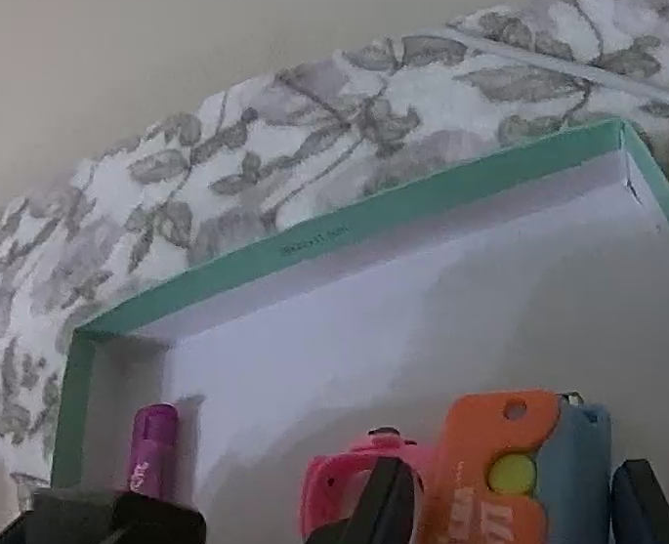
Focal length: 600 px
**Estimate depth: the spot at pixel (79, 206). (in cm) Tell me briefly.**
Looking through the camera, the spot at pixel (79, 206) is about 36.5 cm away.

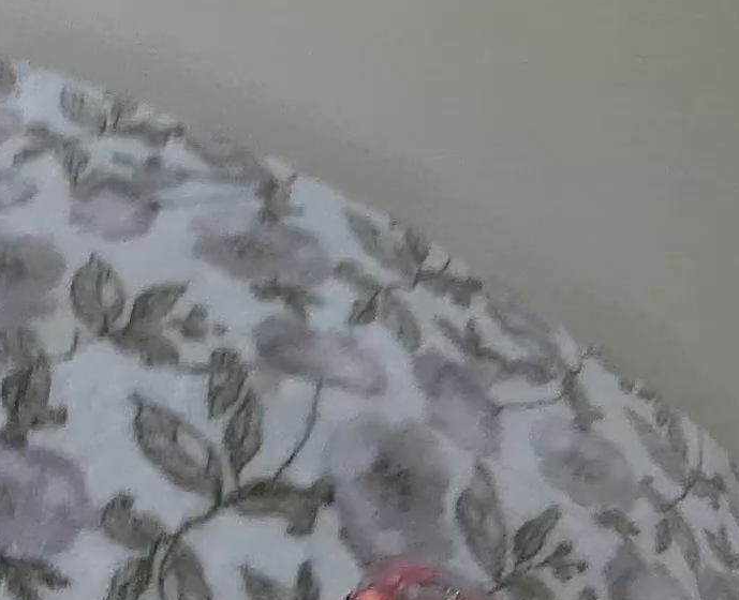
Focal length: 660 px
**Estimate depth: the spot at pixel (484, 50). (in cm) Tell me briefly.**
Looking through the camera, the spot at pixel (484, 50) is about 36.8 cm away.

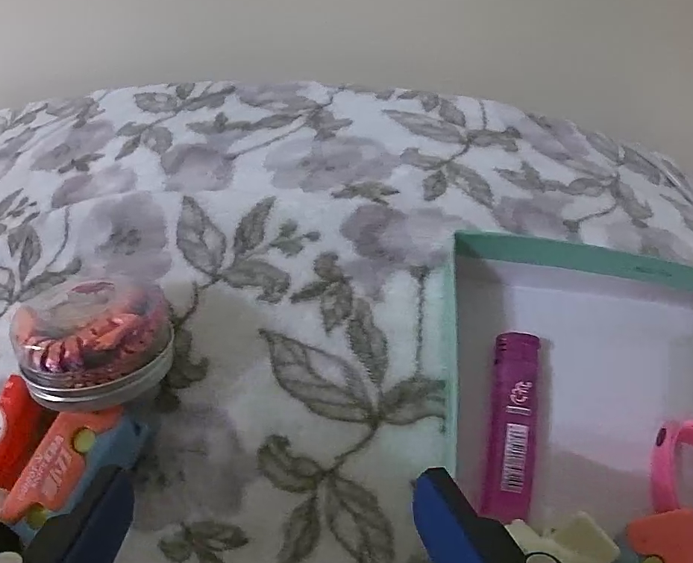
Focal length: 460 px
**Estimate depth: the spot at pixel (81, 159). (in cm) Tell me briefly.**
Looking through the camera, the spot at pixel (81, 159) is about 29.4 cm away.

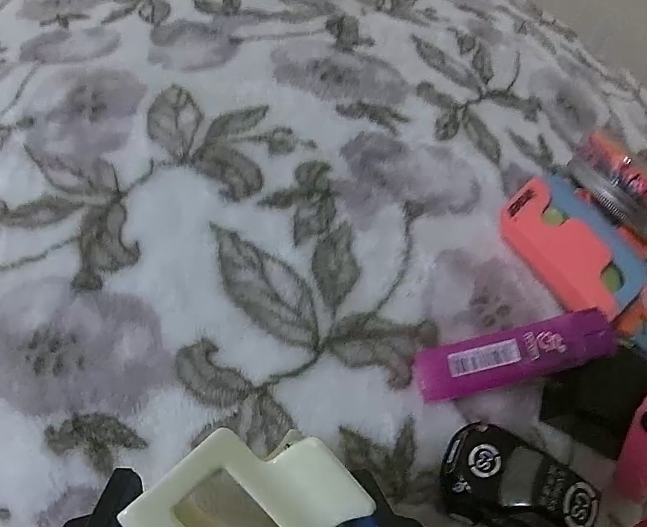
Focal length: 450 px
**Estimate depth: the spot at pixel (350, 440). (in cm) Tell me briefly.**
Looking through the camera, the spot at pixel (350, 440) is about 14.1 cm away.

